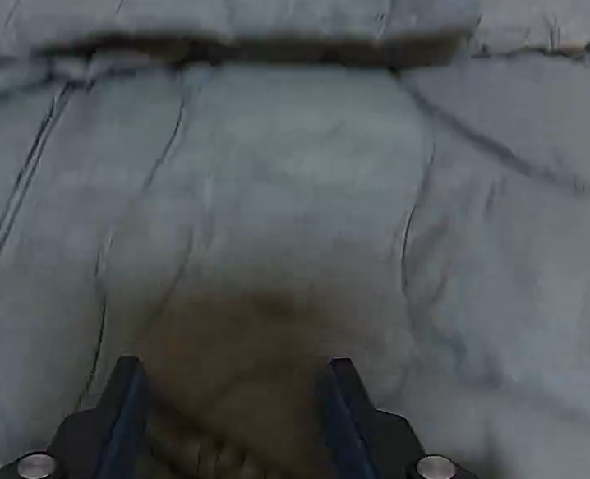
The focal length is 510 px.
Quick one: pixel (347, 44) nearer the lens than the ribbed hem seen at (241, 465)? no
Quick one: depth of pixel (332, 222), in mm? Around 161 mm.
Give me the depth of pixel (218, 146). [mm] It's roughly 184 mm from the lens.
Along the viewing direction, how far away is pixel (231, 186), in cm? Roughly 17.3 cm from the viewpoint.
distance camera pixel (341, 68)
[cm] Estimated at 19.9 cm.
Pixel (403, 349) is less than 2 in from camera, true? no
